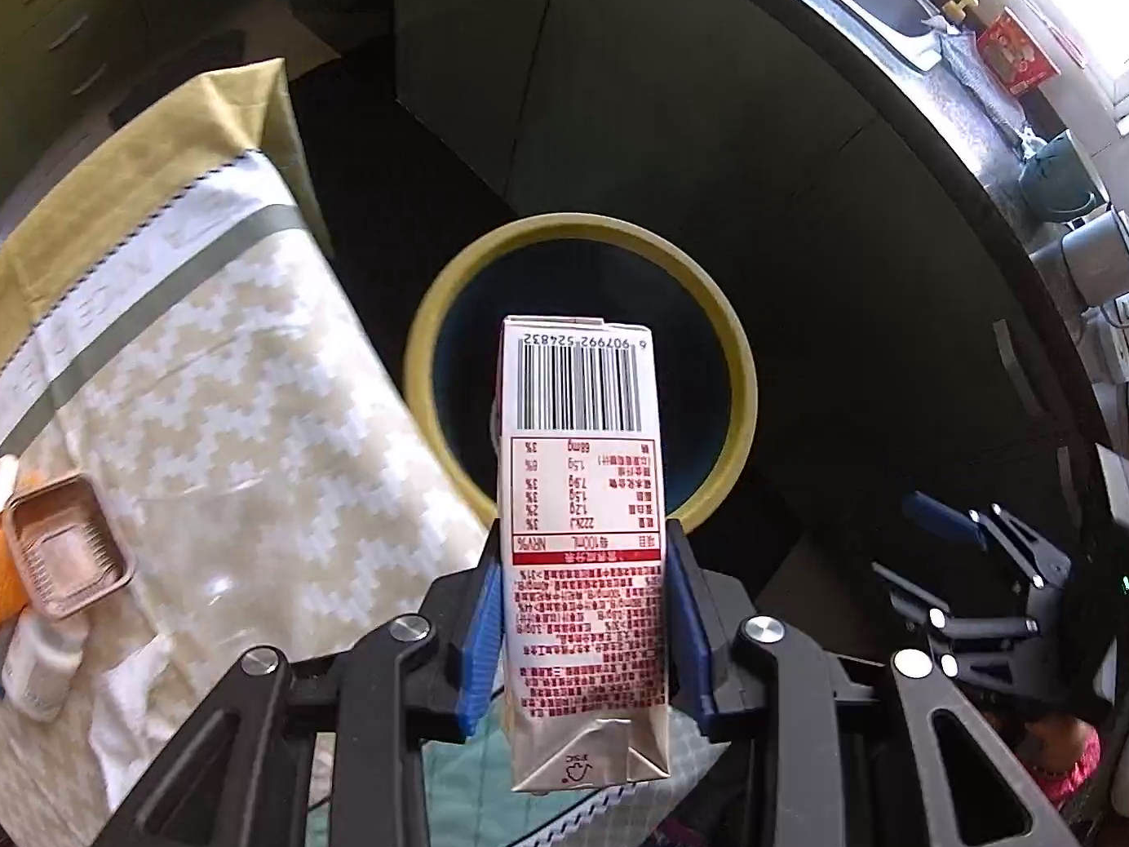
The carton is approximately 1.3 inches in width.
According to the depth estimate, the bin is 13.4 inches from the camera.
